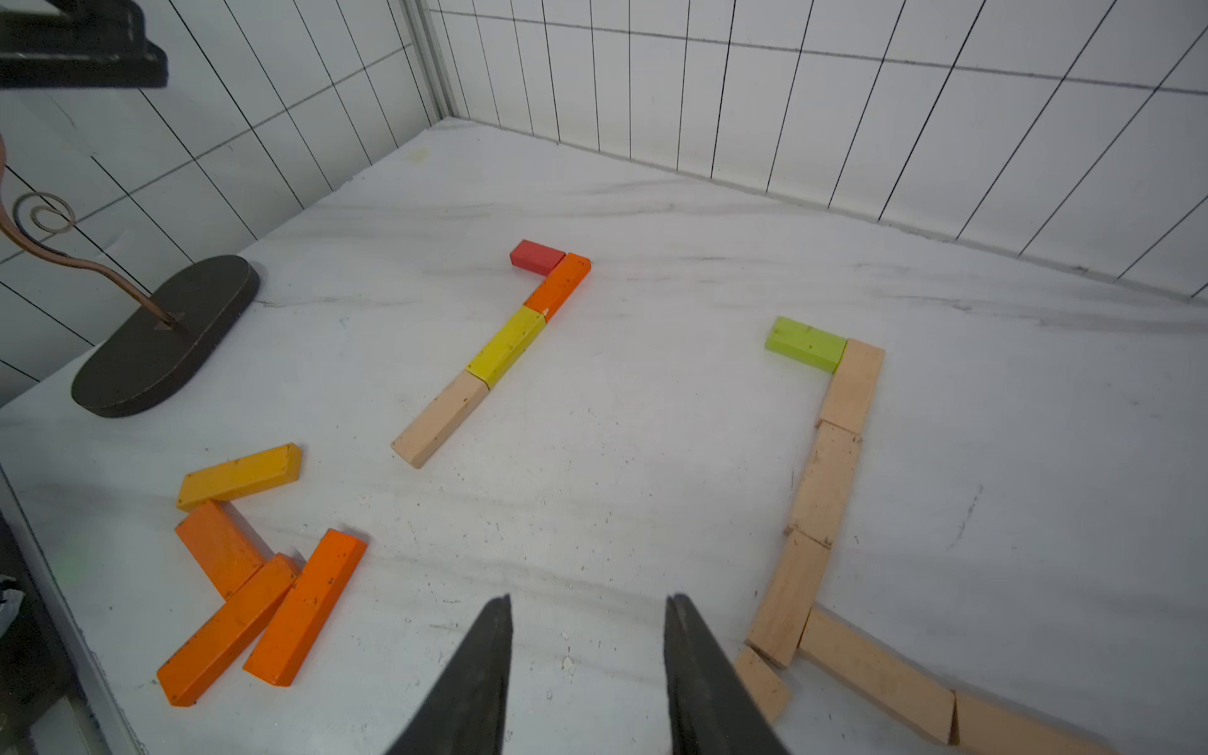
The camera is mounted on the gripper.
In the real scene, the yellow rectangular block at <241, 478> and the plain beech-coloured rectangular wooden block at <853, 659> are separated by 18 inches, point to point.
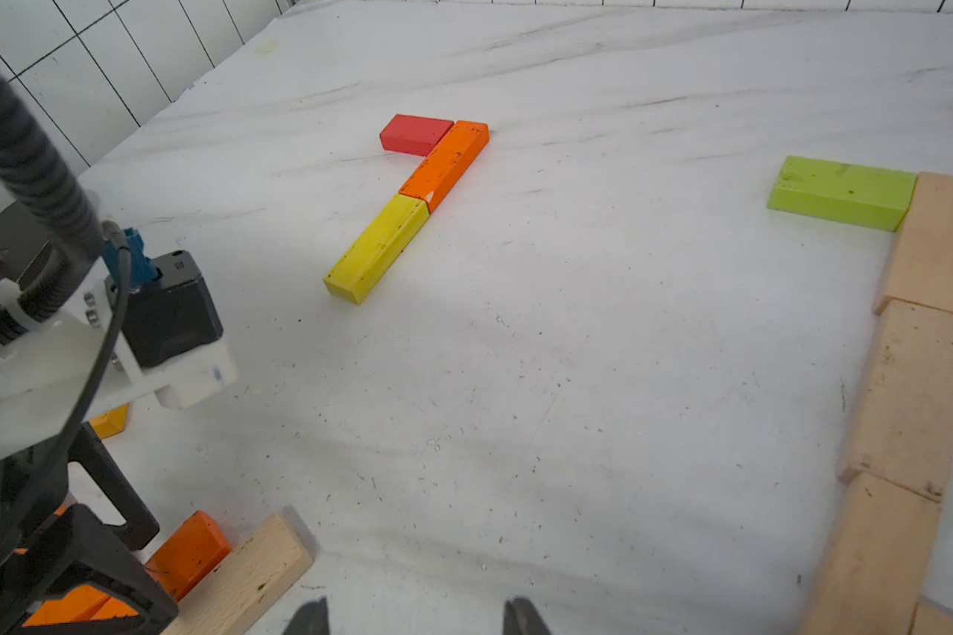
In the real scene, the orange block at <437, 175> and the green block at <849, 194> are separated by 10 inches, point to point.
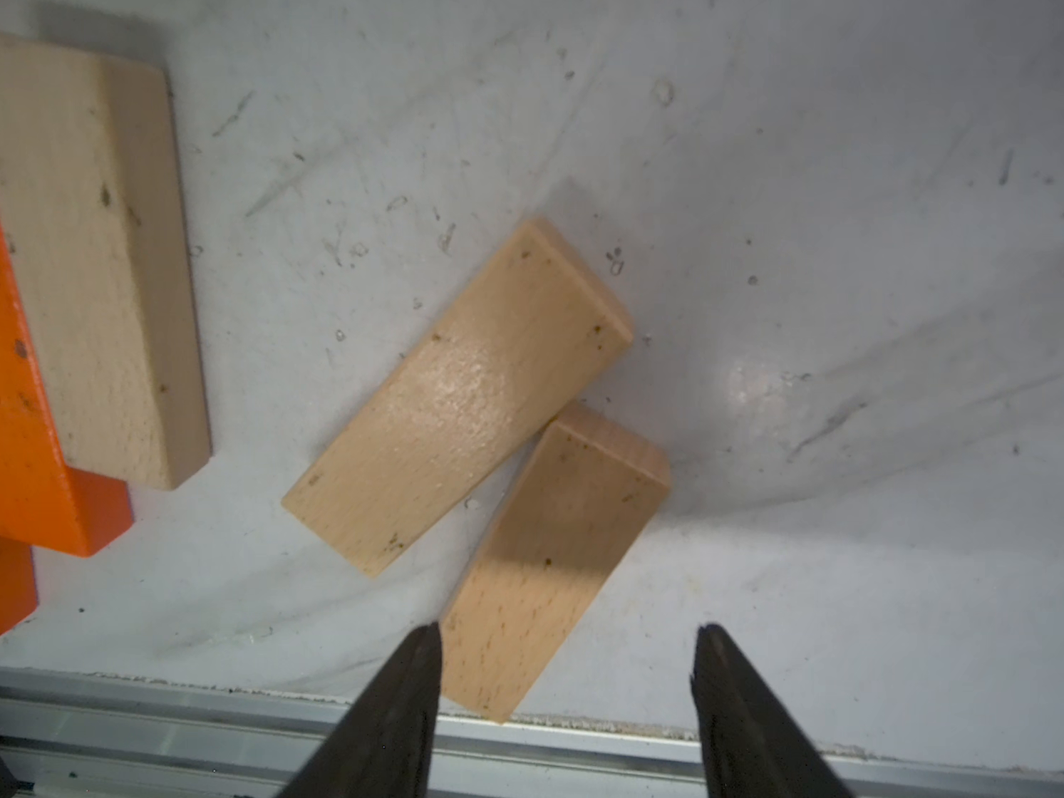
In the real scene, the plain wooden block at <536, 326> and the plain wood block at <70, 112> are separated by 4 inches, point to point.
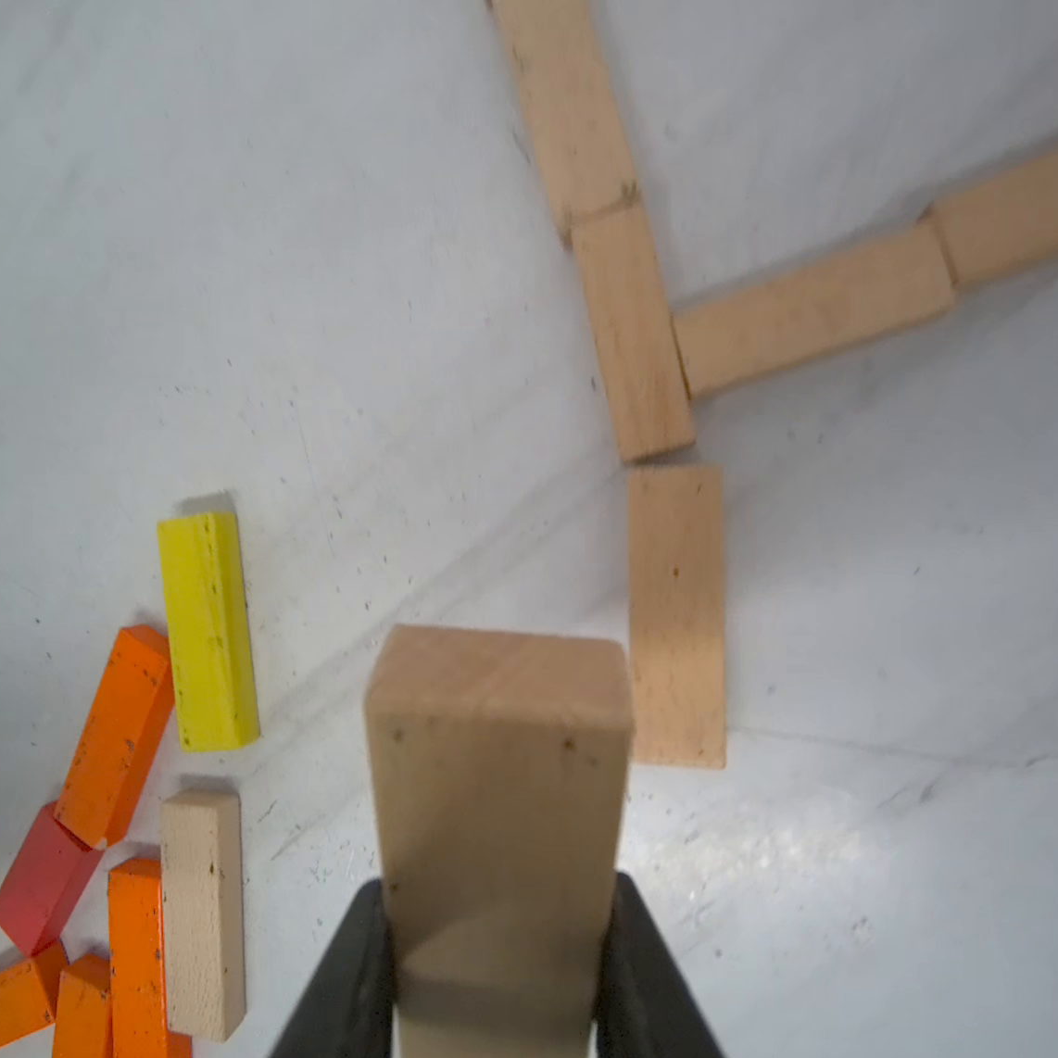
In the real scene, the yellow block at <201, 542> and the orange block at <133, 700> are separated by 3 inches, point to point.
